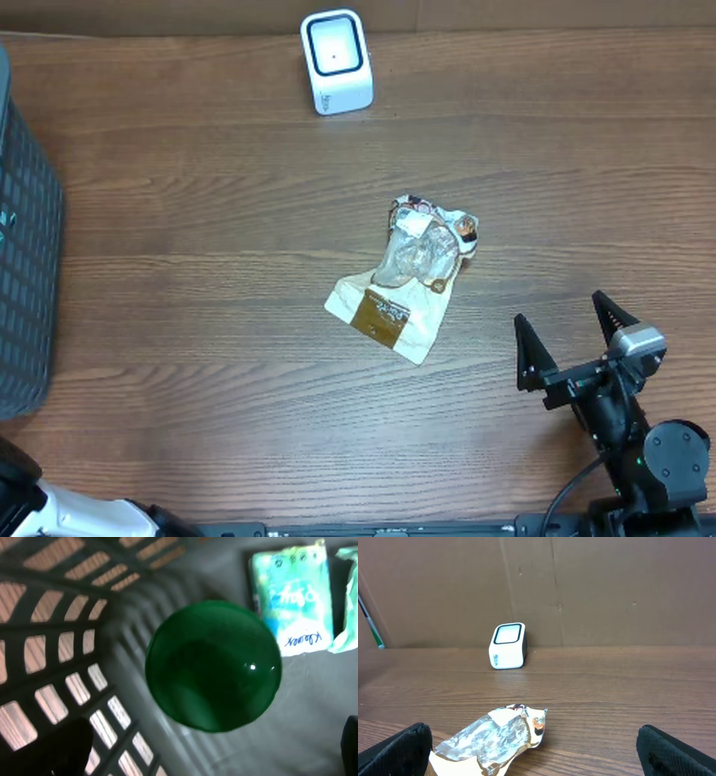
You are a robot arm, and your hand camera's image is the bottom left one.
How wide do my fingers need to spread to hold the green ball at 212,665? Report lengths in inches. 2.5 inches
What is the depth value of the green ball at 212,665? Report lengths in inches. 4.3 inches
